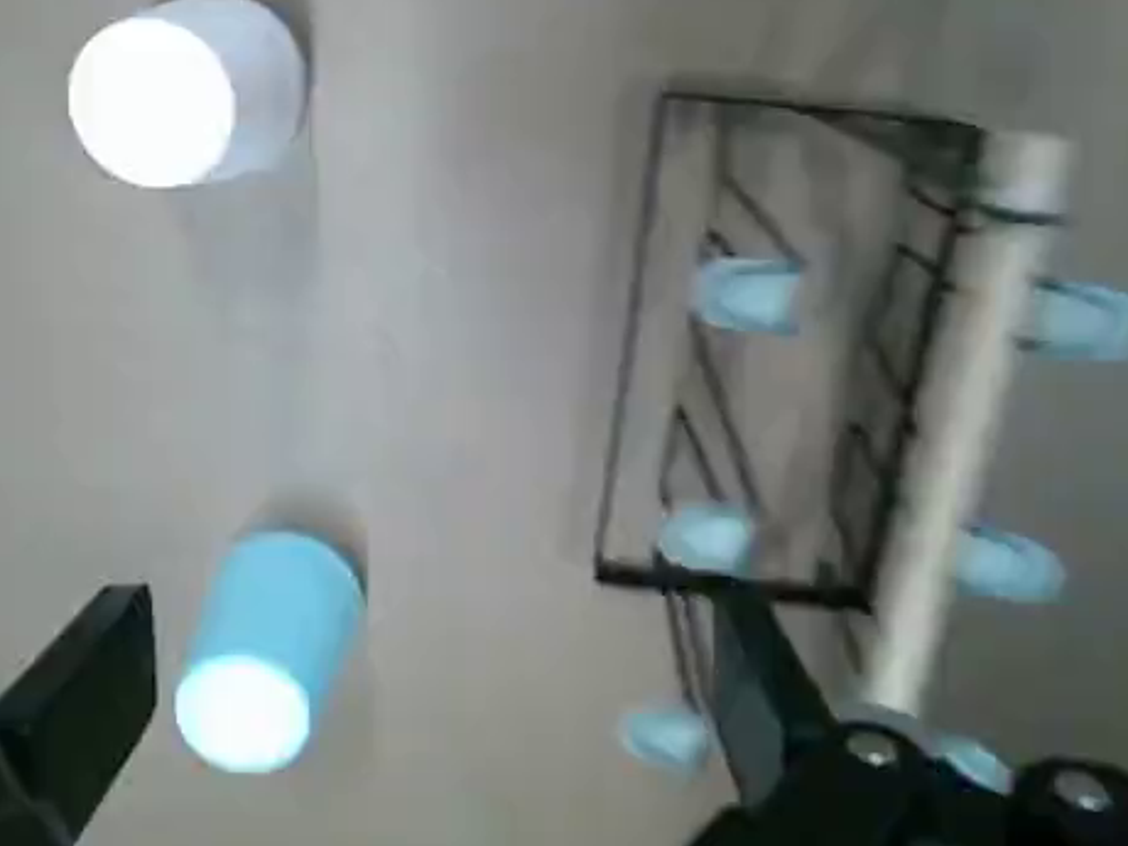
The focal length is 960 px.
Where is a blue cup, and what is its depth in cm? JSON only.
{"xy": [273, 651], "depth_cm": 38.7}
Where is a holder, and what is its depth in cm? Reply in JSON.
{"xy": [857, 359], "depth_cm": 42.9}
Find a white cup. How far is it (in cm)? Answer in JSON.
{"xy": [182, 91], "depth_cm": 32.4}
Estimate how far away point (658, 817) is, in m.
0.500
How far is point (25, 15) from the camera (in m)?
0.400
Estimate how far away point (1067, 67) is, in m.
0.394
